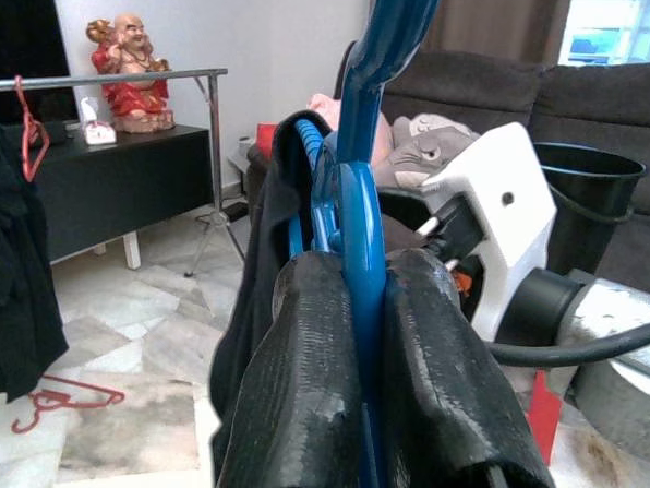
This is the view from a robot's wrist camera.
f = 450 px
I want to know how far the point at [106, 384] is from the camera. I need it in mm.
1140
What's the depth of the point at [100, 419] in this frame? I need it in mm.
1048
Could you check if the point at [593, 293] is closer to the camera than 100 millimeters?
No
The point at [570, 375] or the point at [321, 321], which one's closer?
point at [321, 321]
